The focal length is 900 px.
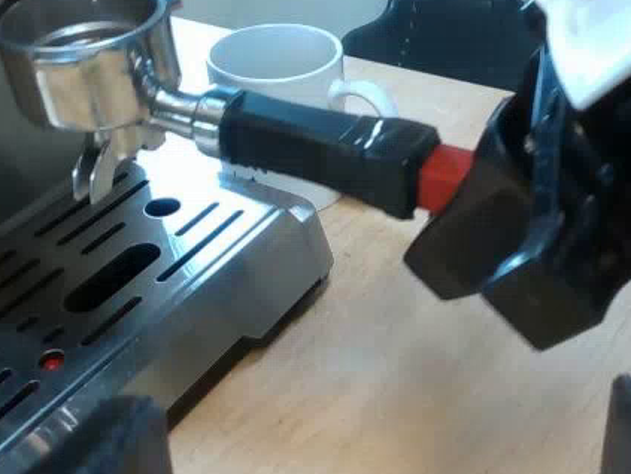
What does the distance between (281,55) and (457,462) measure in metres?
0.29

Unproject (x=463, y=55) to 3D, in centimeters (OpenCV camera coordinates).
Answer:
(18.6, -22.9, 113.7)

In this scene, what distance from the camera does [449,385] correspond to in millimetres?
437

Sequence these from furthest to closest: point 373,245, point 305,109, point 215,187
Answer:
point 373,245, point 215,187, point 305,109

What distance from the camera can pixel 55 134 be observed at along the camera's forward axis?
48.3 centimetres

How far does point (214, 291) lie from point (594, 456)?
18.7 centimetres

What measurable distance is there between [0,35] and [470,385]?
0.26 m

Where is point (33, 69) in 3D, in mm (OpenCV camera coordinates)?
(-93, -56, 309)

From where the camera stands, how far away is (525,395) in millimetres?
428

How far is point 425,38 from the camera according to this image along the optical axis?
1.16m

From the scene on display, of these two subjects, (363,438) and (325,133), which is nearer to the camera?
(325,133)

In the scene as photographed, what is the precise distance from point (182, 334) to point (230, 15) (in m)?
1.44

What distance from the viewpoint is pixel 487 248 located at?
0.26 meters

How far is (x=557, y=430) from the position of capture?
0.41m

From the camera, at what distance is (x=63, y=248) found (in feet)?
1.48

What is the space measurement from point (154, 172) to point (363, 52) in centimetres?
68.1

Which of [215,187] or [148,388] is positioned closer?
[148,388]

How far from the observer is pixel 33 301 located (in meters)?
0.42

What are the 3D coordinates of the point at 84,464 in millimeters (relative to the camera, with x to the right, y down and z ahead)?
(-24, 24, 95)

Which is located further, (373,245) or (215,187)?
(373,245)

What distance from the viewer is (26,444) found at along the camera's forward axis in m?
0.35

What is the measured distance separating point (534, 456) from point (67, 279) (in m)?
0.23

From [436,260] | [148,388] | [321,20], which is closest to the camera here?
[436,260]
